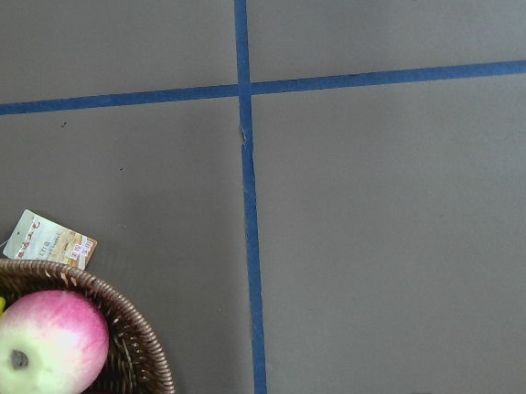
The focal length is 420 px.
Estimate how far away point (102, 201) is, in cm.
36.5
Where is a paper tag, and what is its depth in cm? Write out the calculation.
Position in the image: (48, 239)
Edges: (12, 231), (86, 264)
Apparent size = √((86 - 12)² + (264 - 231)²) = 81 px
Physical size ≈ 7.2 cm
Distance = focal length × physical size / apparent size = 420 × 7.2 / 81 = 37.3 cm
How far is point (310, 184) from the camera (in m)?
0.35
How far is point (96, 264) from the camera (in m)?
0.36
